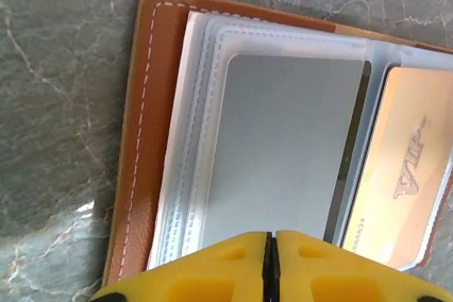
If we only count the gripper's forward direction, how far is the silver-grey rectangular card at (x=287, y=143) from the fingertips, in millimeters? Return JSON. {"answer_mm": 32}
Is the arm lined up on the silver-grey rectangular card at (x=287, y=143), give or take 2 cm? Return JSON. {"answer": true}
